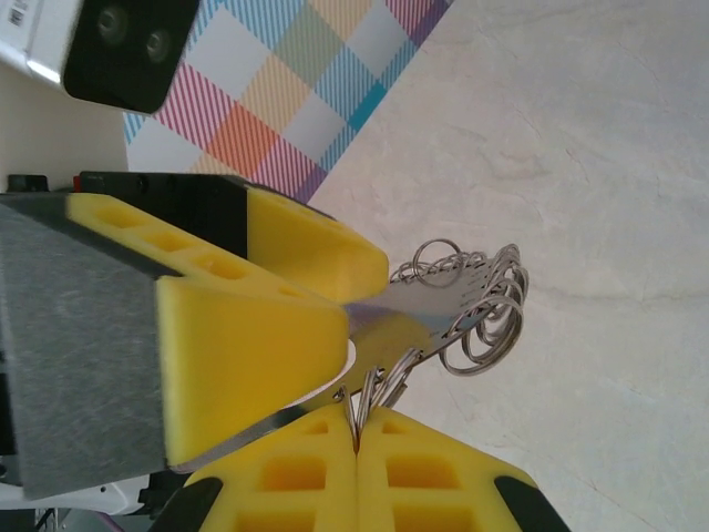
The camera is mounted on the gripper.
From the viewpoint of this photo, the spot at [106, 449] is 8 centimeters away.
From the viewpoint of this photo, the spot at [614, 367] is 35 centimeters away.
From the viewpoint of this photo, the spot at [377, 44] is 71 centimeters away.
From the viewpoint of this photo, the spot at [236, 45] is 60 centimeters away.
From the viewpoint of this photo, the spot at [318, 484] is 7 centimeters away.
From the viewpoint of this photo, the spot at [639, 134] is 41 centimeters away.
